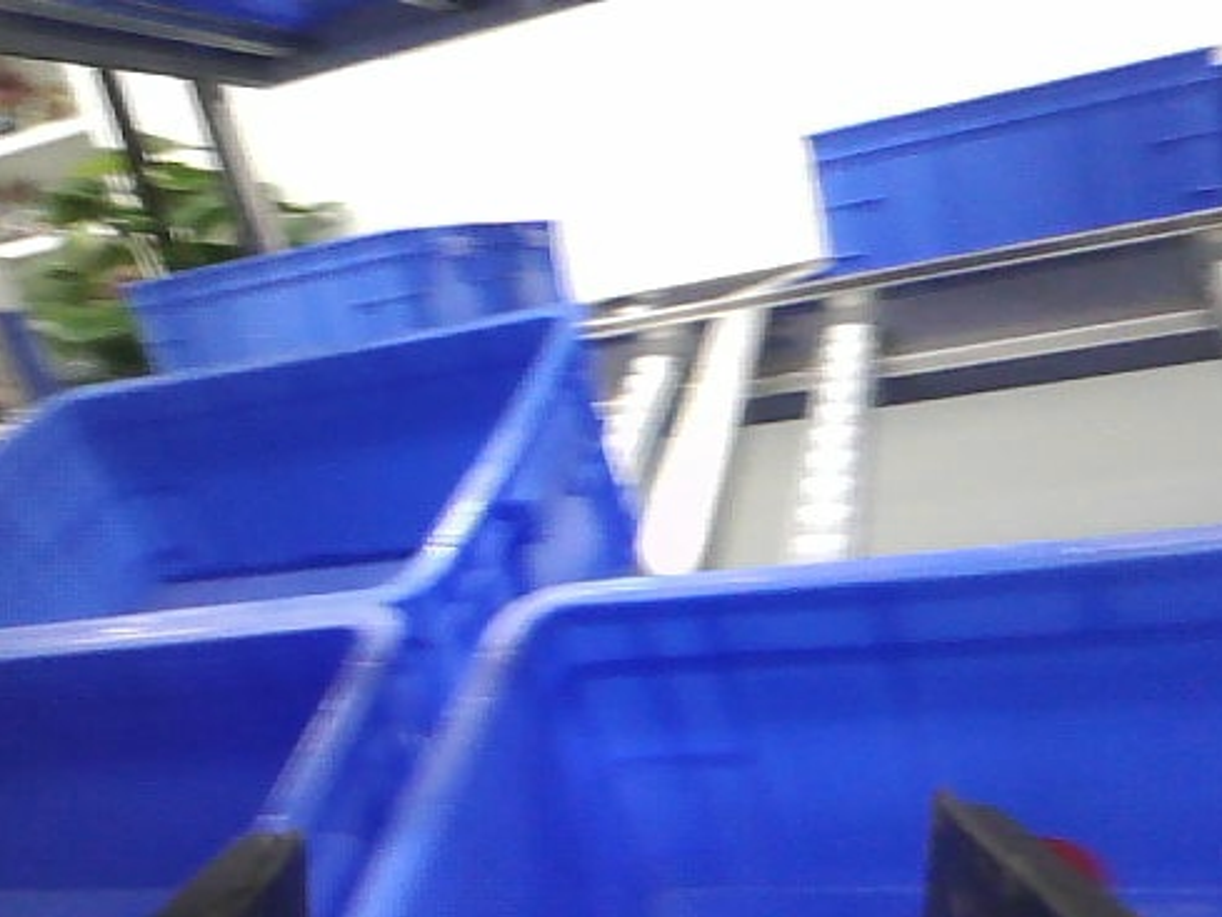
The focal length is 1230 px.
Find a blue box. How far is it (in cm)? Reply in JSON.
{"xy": [351, 293], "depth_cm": 163.4}
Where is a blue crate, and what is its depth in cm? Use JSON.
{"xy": [1110, 148], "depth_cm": 134.1}
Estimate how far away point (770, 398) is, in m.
1.070
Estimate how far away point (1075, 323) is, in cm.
104.1
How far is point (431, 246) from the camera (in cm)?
167.9
